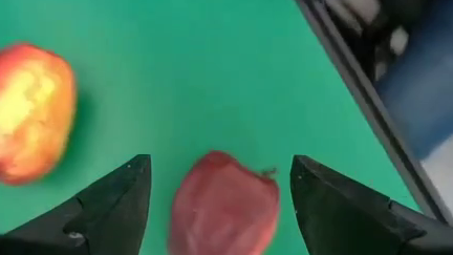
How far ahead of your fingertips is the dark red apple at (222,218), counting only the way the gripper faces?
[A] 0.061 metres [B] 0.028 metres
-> A
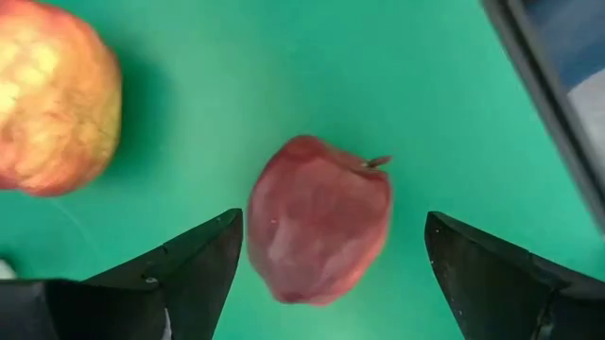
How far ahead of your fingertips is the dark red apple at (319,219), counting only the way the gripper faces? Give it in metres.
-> 0.014 metres
